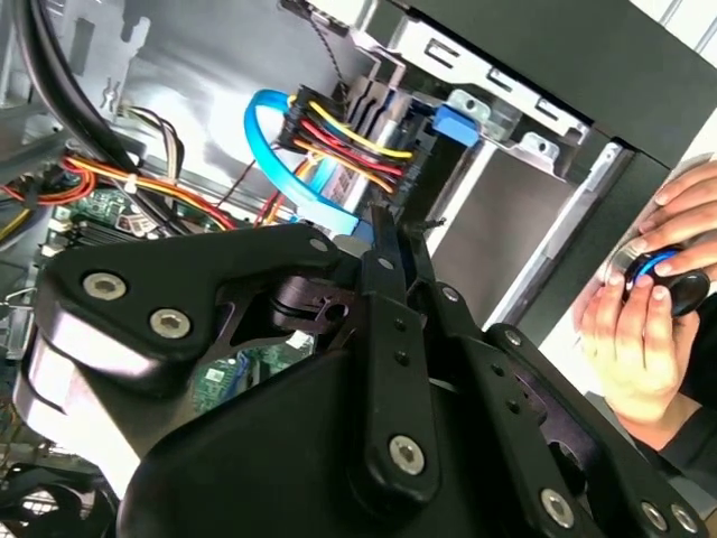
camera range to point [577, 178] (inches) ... 6.7
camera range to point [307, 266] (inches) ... 4.2
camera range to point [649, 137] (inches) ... 6.5
